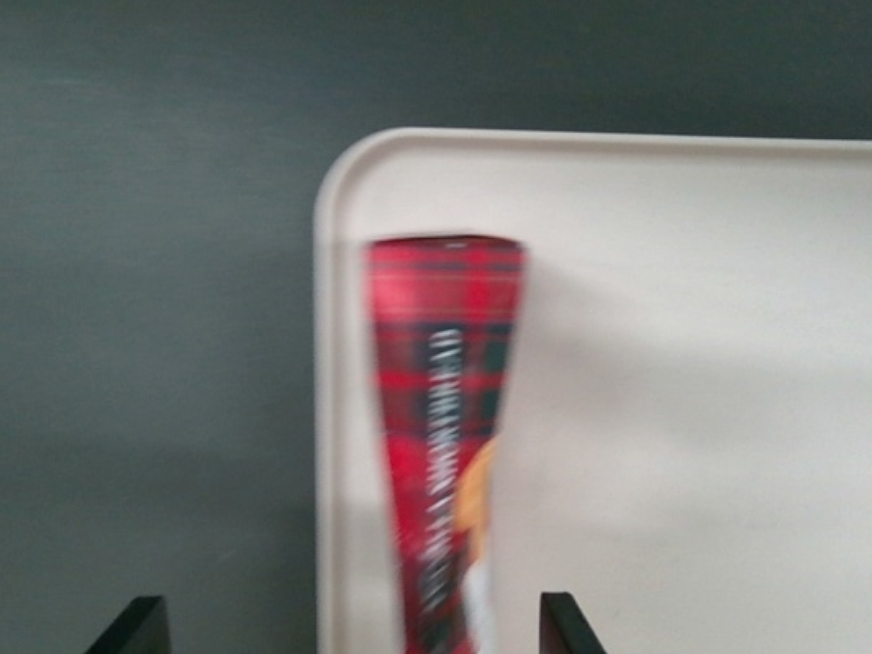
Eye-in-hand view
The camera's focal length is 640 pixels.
Input: How far should the hand move laterally to line up with the red cookie box at x=445, y=471?
A) 25 millimetres to the left
B) 25 millimetres to the right
Output: B)
Input: Given the gripper's current pointing direction, how far ahead of the fingertips is the red cookie box at x=445, y=471? No need to be exact.
Output: 10 millimetres
Input: Gripper-frame vertical error to the red cookie box at x=445, y=471?
A) 32 millimetres up
B) 32 millimetres down
Output: A)
